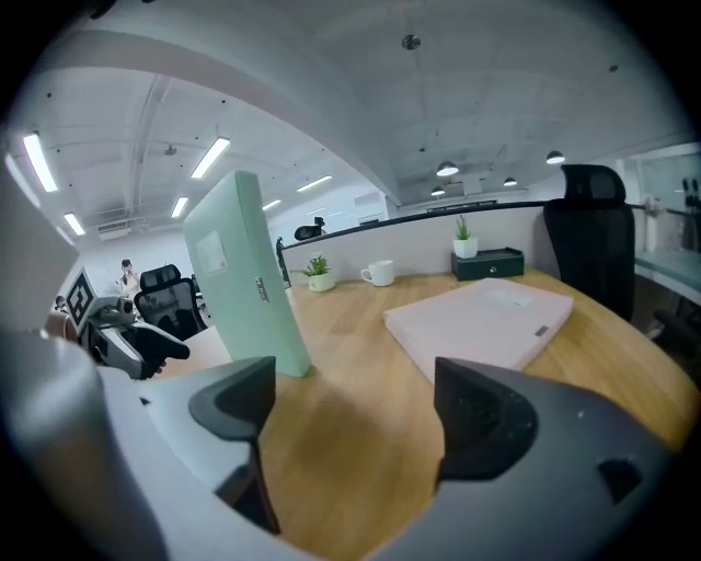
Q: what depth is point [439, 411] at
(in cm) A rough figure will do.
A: The depth is 6 centimeters.
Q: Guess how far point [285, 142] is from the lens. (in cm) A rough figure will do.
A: The camera is 298 centimeters from point [285, 142].
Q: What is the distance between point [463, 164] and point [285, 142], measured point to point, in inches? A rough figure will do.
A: It comes to 200 inches.
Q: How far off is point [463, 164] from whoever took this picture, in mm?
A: Approximately 3925 millimeters.
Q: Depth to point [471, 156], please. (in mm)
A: The depth is 3526 millimeters.
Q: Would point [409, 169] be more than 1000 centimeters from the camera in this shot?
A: No
